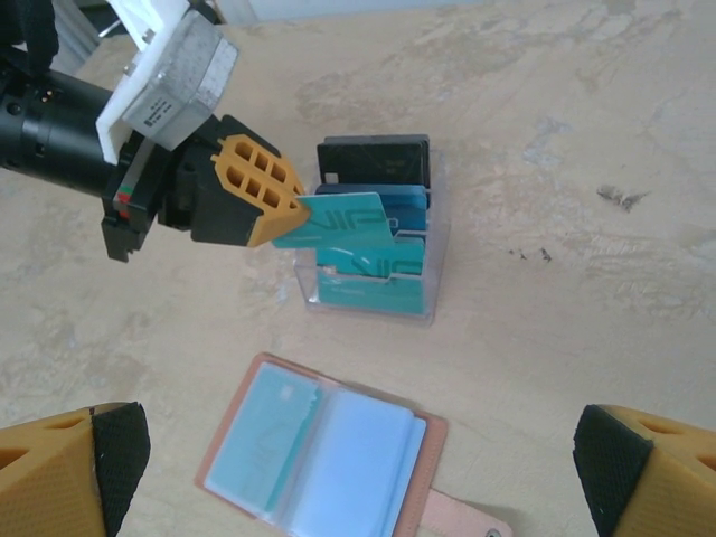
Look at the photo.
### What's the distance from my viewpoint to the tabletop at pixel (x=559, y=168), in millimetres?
About 367 millimetres from the camera.

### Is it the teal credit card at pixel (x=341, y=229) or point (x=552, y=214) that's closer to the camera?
The teal credit card at pixel (x=341, y=229) is closer to the camera.

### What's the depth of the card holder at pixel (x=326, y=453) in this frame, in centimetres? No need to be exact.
Somewhere near 30 centimetres.

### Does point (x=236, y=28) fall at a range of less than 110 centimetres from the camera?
Yes

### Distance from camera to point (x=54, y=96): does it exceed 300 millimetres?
No

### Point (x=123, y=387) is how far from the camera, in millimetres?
384 millimetres or so.

